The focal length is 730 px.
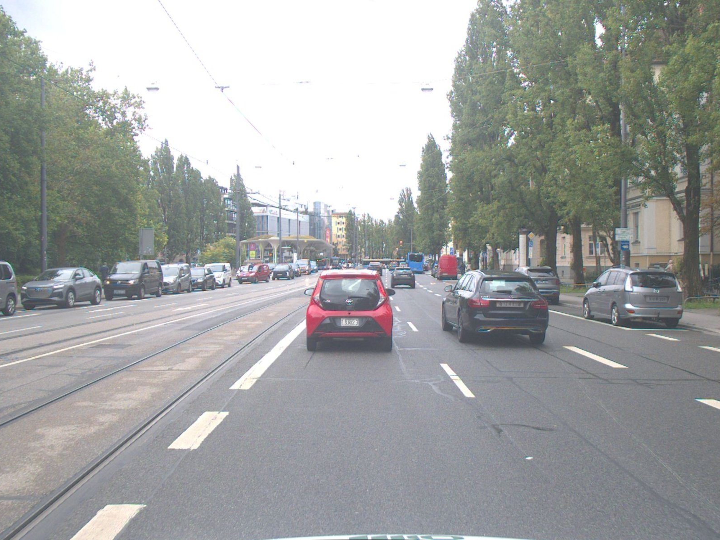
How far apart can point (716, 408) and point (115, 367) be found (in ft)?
27.6

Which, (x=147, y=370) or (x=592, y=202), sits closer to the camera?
(x=147, y=370)

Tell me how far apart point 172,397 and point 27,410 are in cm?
156

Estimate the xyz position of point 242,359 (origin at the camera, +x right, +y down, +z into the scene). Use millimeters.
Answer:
(-1965, 1423, 12191)

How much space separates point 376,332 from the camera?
505 inches

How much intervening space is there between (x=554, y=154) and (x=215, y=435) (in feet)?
109

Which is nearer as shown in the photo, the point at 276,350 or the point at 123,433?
the point at 123,433

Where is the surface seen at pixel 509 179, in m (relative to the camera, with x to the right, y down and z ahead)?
(10.62, -6.16, 51.59)

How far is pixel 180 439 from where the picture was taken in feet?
21.1

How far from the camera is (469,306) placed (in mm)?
13895

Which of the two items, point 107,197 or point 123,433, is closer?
point 123,433

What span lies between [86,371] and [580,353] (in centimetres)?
854

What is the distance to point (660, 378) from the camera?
34.6 feet

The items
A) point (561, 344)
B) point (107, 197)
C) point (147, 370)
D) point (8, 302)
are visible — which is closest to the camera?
point (147, 370)

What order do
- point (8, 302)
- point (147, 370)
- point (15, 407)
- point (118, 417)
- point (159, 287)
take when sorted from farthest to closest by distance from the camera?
point (159, 287), point (8, 302), point (147, 370), point (15, 407), point (118, 417)

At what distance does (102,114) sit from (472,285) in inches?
2497

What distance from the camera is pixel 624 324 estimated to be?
20544 mm

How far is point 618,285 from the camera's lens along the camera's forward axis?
68.4 ft

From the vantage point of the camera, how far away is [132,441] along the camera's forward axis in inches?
248

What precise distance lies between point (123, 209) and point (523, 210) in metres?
38.3

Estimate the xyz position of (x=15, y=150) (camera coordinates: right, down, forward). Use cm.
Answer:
(-2017, -668, 4274)

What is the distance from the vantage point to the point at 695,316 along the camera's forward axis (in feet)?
73.8

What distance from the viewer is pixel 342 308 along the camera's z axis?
12.8 metres
